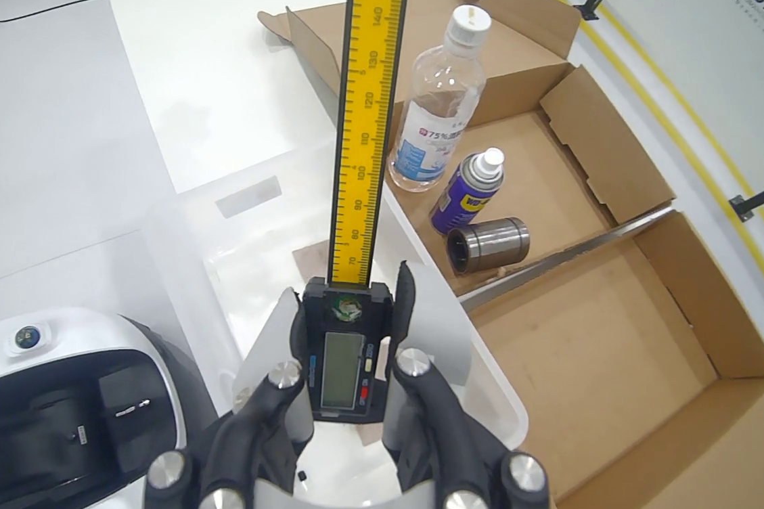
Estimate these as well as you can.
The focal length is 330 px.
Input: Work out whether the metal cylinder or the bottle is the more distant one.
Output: the metal cylinder
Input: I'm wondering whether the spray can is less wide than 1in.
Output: no
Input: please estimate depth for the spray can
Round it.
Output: 12in
